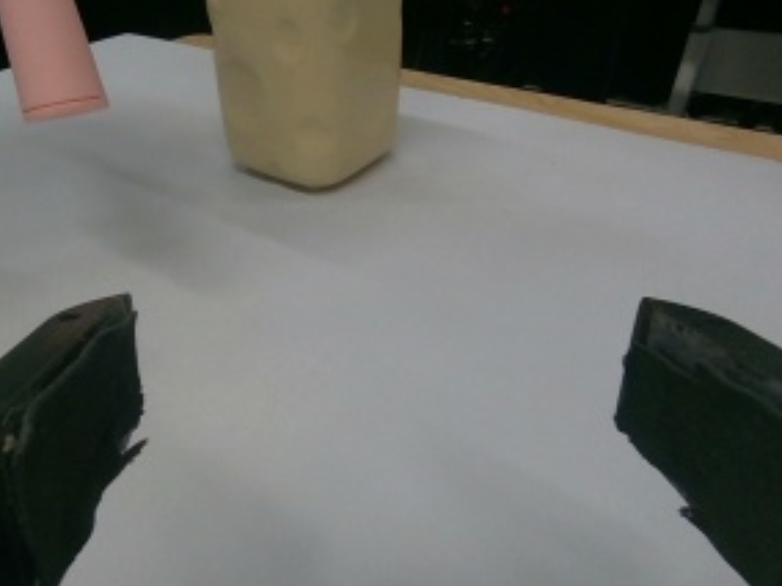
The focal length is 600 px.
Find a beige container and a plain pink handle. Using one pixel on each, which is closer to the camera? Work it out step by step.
Beige container: pixel (304, 20), depth ≈ 27.3 cm
Plain pink handle: pixel (53, 64), depth ≈ 21.3 cm
Compare the depths: 21.3 < 27.3
Answer: plain pink handle
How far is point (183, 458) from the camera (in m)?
0.19
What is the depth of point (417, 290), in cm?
25.9
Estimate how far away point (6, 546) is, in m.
0.07
